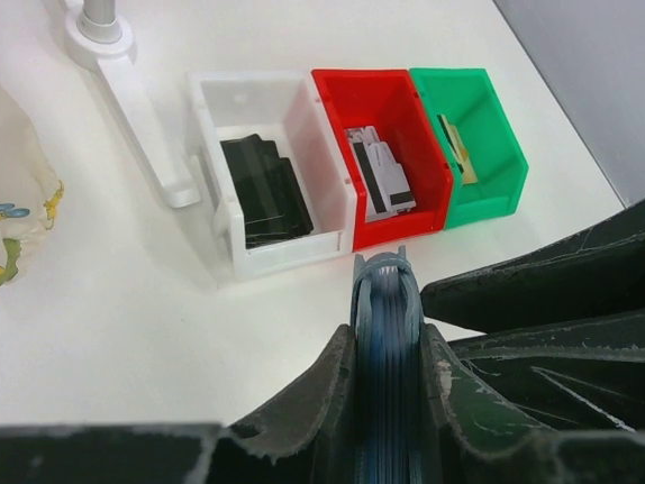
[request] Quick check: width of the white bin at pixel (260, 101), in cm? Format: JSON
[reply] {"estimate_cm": 12.4}
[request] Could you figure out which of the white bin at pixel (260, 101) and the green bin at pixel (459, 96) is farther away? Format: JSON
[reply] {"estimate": "green bin"}
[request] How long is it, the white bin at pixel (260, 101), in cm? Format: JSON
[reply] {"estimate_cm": 18.7}
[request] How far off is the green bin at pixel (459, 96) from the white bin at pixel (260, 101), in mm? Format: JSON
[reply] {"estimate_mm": 257}
